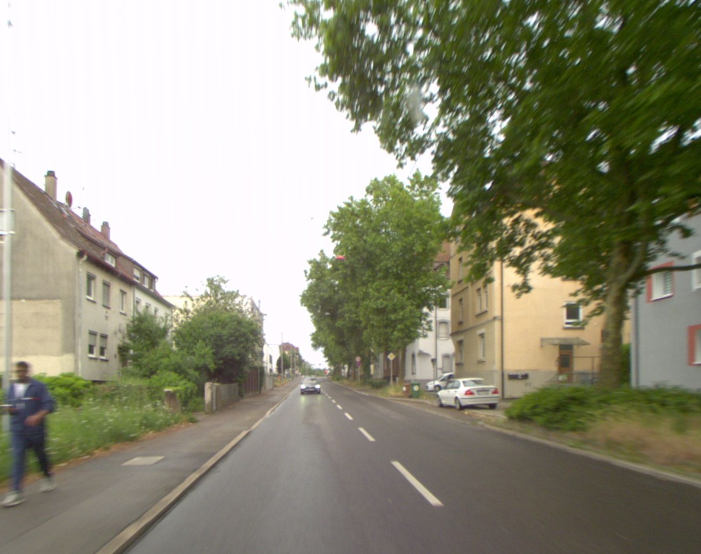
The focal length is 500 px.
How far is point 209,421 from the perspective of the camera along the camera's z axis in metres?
17.7

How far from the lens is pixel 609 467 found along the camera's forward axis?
8.11 metres

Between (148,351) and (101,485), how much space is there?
19159mm

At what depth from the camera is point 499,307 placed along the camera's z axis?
33.1 m

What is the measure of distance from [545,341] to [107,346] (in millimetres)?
26278

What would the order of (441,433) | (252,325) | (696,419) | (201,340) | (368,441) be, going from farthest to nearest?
(252,325) > (201,340) > (441,433) > (368,441) > (696,419)

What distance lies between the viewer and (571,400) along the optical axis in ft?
36.8

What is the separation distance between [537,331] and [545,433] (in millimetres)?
22693

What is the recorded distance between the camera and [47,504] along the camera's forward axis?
570 cm

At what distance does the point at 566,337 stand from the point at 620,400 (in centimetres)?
2480

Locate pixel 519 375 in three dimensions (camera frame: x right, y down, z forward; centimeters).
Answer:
(1058, 629, 3208)

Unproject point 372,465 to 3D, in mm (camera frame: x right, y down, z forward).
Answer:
(404, 3480, 8923)

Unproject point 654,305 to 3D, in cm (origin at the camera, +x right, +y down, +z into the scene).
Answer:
(1275, 137, 2261)

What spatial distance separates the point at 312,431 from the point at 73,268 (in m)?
15.1

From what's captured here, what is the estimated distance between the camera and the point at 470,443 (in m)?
11.6

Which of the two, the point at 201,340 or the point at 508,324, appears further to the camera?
the point at 508,324

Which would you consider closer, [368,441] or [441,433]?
[368,441]

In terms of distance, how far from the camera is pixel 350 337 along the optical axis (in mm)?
63729

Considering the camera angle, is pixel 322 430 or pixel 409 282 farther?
pixel 409 282

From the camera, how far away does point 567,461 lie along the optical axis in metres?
8.99

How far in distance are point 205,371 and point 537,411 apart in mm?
16934

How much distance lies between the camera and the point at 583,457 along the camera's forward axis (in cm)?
897

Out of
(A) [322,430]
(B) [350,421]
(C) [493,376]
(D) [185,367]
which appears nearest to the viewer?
(A) [322,430]
